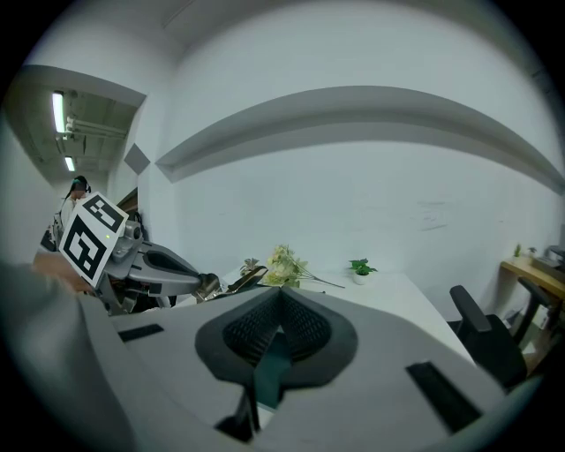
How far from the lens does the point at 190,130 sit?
0.549m

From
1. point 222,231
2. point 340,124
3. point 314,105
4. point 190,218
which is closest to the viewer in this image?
point 314,105

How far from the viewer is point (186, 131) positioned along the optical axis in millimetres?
560

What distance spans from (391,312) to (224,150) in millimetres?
1001

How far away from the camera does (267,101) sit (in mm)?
401

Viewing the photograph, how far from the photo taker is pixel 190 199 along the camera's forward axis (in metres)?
0.803

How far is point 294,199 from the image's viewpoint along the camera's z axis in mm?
572

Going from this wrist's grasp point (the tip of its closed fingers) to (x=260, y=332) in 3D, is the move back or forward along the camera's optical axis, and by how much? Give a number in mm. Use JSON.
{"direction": "back", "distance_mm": 30}

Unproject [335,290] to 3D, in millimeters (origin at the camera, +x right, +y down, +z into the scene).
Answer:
(185, 237, 430)

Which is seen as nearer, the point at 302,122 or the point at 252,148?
the point at 302,122

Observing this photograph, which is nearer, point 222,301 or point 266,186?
point 222,301

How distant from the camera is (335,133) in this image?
0.480 meters

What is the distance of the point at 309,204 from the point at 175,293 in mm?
518

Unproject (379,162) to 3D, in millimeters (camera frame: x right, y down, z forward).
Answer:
(380, -243, 440)

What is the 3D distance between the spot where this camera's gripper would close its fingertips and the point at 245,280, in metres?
0.111

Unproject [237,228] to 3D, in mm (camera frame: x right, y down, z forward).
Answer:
(-244, 24, 688)

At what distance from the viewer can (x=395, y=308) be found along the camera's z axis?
28.1cm

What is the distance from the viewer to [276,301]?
0.316ft

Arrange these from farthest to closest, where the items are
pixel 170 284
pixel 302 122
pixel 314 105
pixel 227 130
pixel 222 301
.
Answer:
pixel 227 130, pixel 302 122, pixel 314 105, pixel 170 284, pixel 222 301

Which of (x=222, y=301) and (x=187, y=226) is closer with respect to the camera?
(x=222, y=301)

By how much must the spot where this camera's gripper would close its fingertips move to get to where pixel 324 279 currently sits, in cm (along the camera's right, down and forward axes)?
(17.2, 17.4, 40.0)

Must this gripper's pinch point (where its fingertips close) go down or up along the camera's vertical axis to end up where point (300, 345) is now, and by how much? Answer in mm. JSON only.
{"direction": "down", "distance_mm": 32}

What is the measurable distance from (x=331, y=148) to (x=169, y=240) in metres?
1.231

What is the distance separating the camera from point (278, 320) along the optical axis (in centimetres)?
9.7

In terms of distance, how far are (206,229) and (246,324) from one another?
850 millimetres

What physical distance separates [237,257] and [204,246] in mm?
285

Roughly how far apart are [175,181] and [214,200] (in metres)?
0.504
